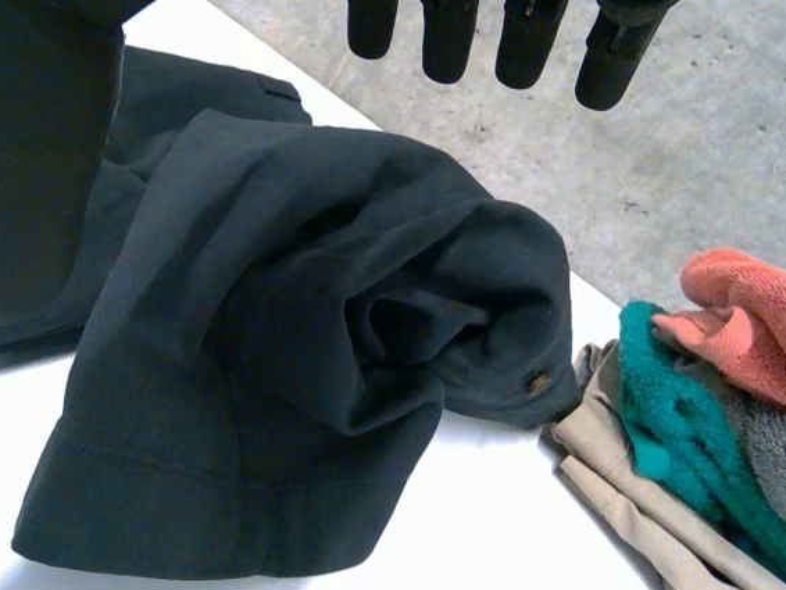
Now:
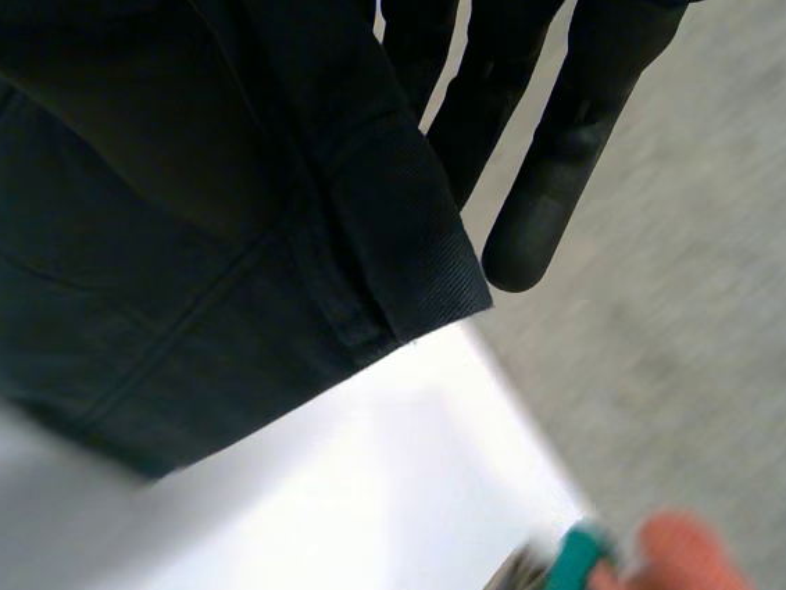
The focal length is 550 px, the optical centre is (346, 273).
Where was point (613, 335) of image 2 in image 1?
[607, 140]
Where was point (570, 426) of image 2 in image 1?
[595, 239]
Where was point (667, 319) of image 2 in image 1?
[651, 106]
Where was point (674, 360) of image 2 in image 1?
[669, 140]
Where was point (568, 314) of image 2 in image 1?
[561, 137]
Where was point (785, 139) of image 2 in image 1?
out of view
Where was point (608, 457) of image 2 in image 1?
[638, 252]
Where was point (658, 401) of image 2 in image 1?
[667, 184]
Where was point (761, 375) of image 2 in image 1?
[750, 122]
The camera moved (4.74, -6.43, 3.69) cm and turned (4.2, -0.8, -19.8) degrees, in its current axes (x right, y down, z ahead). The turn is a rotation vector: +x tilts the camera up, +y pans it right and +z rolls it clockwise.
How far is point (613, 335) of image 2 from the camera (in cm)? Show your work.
In image 1: (607, 140)
Lens distortion: small
Corrected for the turn = (607, 140) rotated by (-4.2, 0.8, 19.8) degrees = (637, 277)
Disparity in y = 277 - 335 = -58 px
Pixels from centre = 277 - 273 = 4 px
Depth = (focal length * move down - pixels from centre * move ahead) / disparity = (550 * (-6.43) - 4 * 3.69) / (-58) = (-3536.5 - 14.76) / (-58) = -3551.26 / (-58) = 61.2 cm
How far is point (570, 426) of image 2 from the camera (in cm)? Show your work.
In image 1: (595, 239)
Lens distortion: small
Corrected for the turn = (595, 239) rotated by (-4.2, 0.8, 19.8) degrees = (595, 367)
Disparity in y = 367 - 426 = -59 px
Pixels from centre = 367 - 273 = 94 px
Depth = (focal length * move down - pixels from centre * move ahead) / disparity = (550 * (-6.43) - 94 * 3.69) / (-59) = (-3536.5 - 346.86) / (-59) = -3883.36 / (-59) = 65.8 cm
